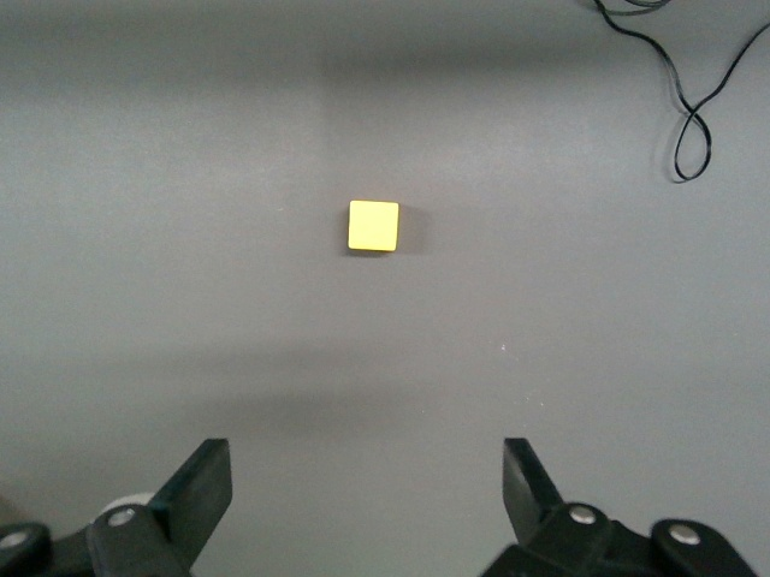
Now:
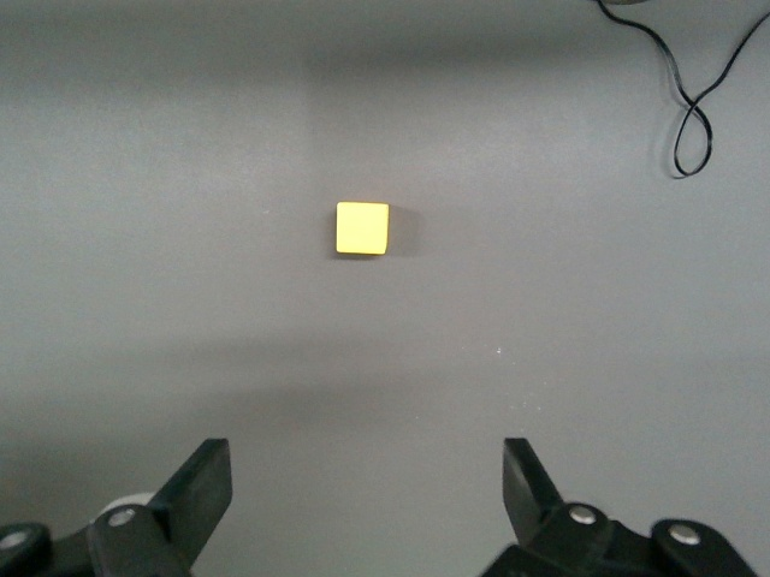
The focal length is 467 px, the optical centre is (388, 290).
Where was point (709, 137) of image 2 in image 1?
[708, 144]
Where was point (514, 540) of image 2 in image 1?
on the gripper
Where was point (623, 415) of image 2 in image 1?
[625, 413]
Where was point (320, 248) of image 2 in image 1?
[332, 245]
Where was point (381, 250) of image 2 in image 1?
[392, 247]
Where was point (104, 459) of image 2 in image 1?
[115, 449]
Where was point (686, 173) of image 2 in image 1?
[686, 178]
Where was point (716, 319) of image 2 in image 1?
[715, 320]
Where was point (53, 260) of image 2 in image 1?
[72, 253]
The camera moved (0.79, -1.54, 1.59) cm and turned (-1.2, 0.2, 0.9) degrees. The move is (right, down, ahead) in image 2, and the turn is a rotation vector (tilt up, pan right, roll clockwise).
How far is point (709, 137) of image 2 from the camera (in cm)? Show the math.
Same point in image 1: (708, 144)
Lens distortion: small
With the camera's turn undone = (708, 144) rotated by (1.2, -0.2, -0.9) degrees = (705, 129)
Disparity in y = 129 - 137 = -8 px, too small to triangulate
Estimated depth ≈ 48.8 cm
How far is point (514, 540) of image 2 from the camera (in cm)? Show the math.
Same point in image 1: it moves with the camera, so can't triangulate
Estimated depth ≈ 58.6 cm
